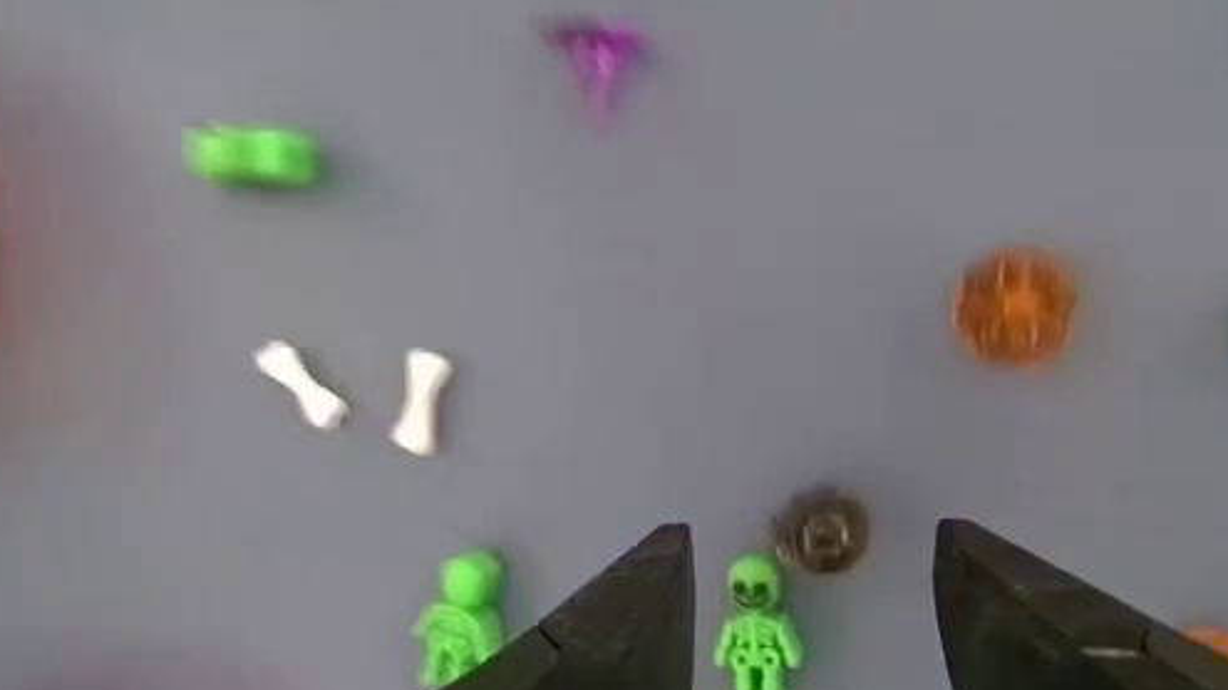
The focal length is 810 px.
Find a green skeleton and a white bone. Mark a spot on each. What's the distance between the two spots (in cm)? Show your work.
Green skeleton: pixel (762, 646), depth ≈ 17.6 cm
White bone: pixel (276, 361), depth ≈ 20.9 cm
Difference across the image ≈ 14.1 cm
Depth difference = 20.9 - 17.6 = 3.3 cm
Total distance = √(difference across the image² + depth difference²) = √(14.1² + 3.3²) = 14.5 cm
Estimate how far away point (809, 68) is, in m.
0.175
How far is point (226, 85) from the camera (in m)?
0.210
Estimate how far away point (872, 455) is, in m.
0.178
